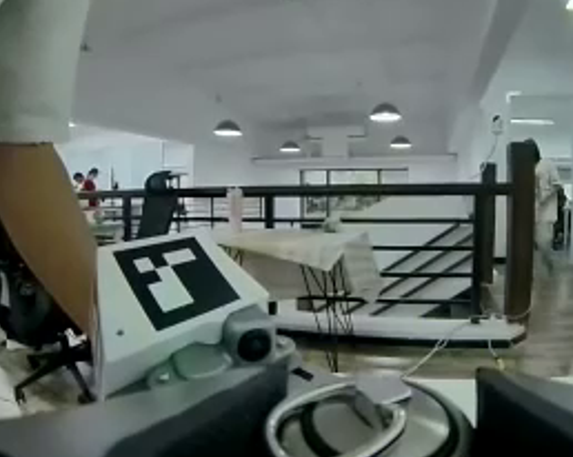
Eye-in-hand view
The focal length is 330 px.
Range to point column 520, row 180? No need to be exact. Spell it out.
six feet
Hey, which is nearer the camera, point column 420, row 344 or point column 354, row 216?
point column 420, row 344
In this image, is point column 525, row 415 over 0.1 feet away from the camera? Yes or no?
yes
Find the depth of point column 500, row 12. No need to be exact. Spell it out.
five feet
How much distance separates the camera from point column 409, row 349? No need to be exact. Spell it out.
six feet
Could you tell me how far apart point column 520, row 180 and point column 420, row 344 really are? No need to be exact. Spell it out.
four feet
